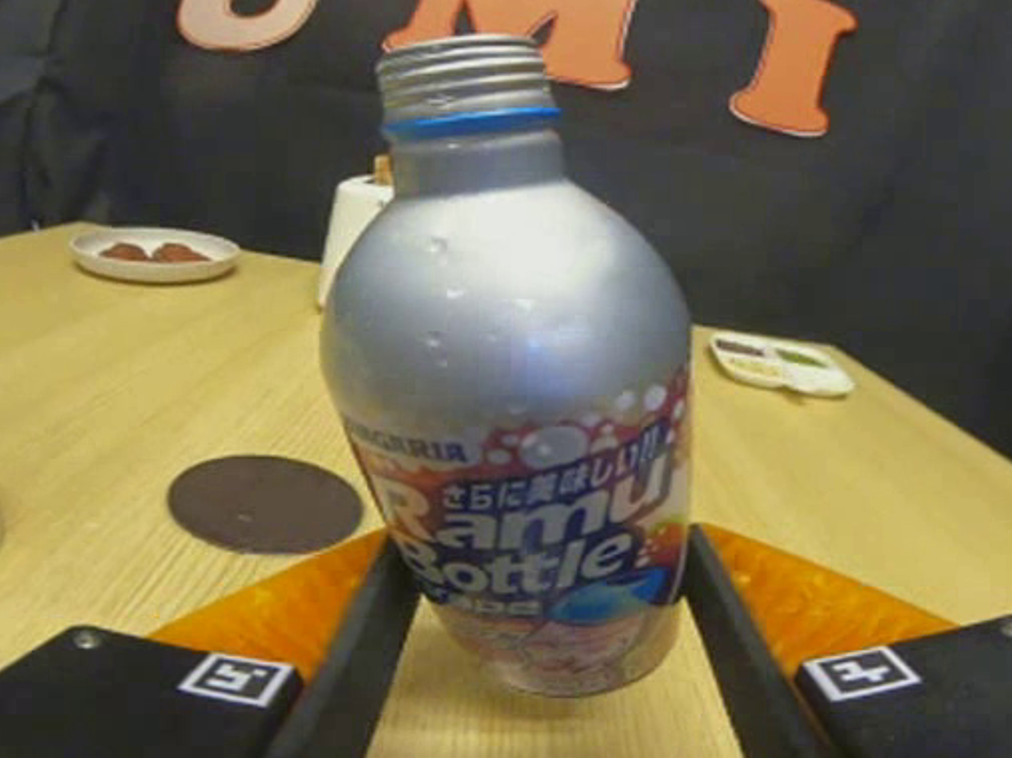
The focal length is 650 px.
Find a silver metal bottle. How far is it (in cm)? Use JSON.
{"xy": [506, 310], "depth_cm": 9.2}
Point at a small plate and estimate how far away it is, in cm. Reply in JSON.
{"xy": [142, 270], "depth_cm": 56.8}
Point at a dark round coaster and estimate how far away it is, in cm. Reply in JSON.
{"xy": [258, 505], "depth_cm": 25.5}
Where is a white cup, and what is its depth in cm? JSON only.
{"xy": [364, 196], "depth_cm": 65.2}
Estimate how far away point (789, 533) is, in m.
0.322
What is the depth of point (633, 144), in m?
0.841
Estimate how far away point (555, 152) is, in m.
0.104
